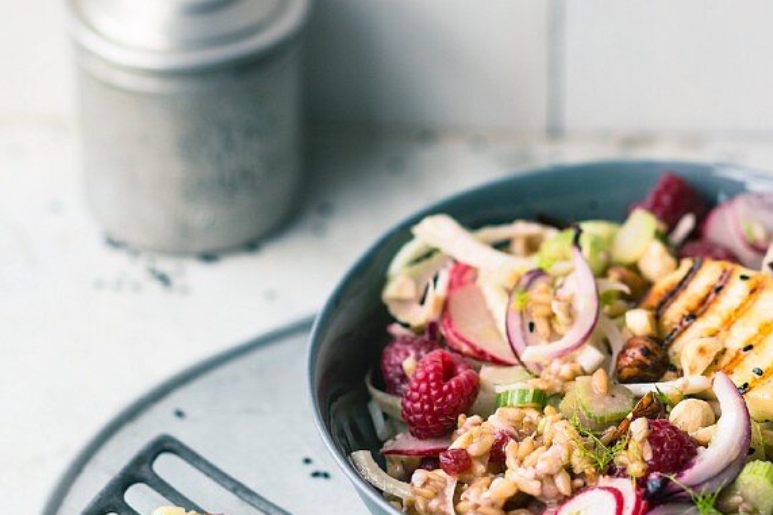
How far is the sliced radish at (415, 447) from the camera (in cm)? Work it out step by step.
Opposite edges: (384, 445), (448, 446)
Real size ≈ 1.9 cm
Size in the image = √((448 - 384)² + (446 - 445)²) = 64 px
Focal length ≈ 2270 px
Depth = focal length × real size / size in the image = 2270 × 1.9 / 64 = 67.4 cm
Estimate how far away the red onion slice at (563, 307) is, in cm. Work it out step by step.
Opposite edges: (506, 339), (597, 285)
Real size ≈ 3.3 cm
Size in the image = √((597 - 506)² + (339 - 285)²) = 106 px
Depth = focal length × real size / size in the image = 2270 × 3.3 / 106 = 70.7 cm
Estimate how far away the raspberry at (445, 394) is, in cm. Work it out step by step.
Opposite edges: (440, 348), (440, 439)
Real size ≈ 2.7 cm
Size in the image = 439 - 348 = 91 px
Depth = focal length × real size / size in the image = 2270 × 2.7 / 91 = 67.4 cm
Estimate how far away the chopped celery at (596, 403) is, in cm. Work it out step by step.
Opposite edges: (571, 382), (618, 422)
Real size ≈ 1.8 cm
Size in the image = √((618 - 571)² + (422 - 382)²) = 62 px
Depth = focal length × real size / size in the image = 2270 × 1.8 / 62 = 65.9 cm
